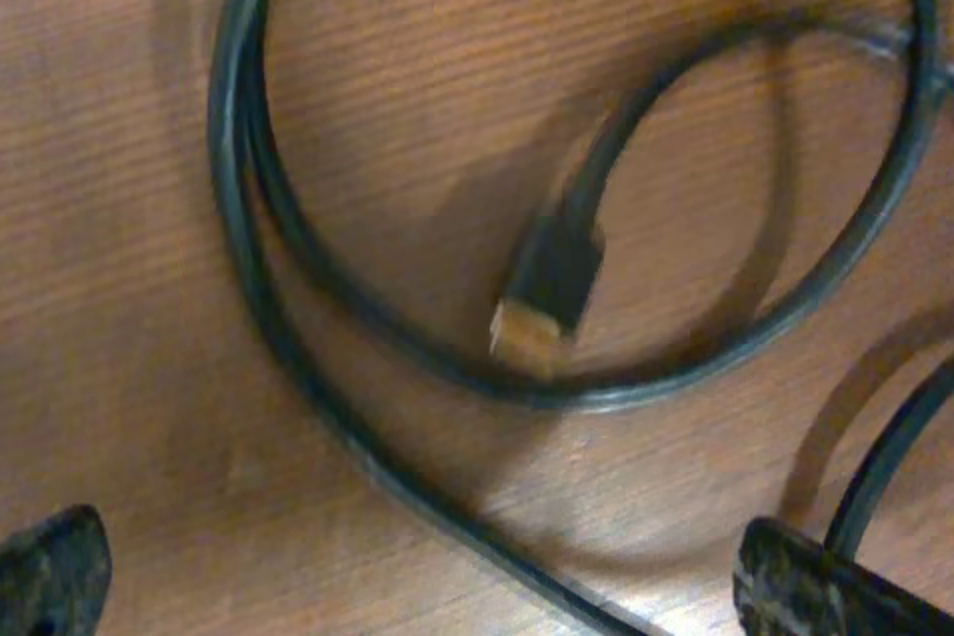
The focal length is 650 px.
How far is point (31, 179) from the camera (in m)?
0.114
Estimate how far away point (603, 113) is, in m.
0.134
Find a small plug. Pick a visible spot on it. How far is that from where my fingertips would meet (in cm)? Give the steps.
Where the fingertips would meet: pixel (427, 555), depth ≈ 9.5 cm
Small plug: pixel (543, 303), depth ≈ 12.5 cm
Forward = object depth - fingertip depth = 12.5 - 9.5 = 3.0 cm
Right of the fingertips ≈ 2.2 cm
Down from the fingertips ≈ -3.8 cm
Total distance = sqrt(forward^2 + right^2 + down^2) = sqrt(3.0^2 + 2.2^2 + (-3.8)^2) = 5.3 cm
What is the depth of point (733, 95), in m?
0.140
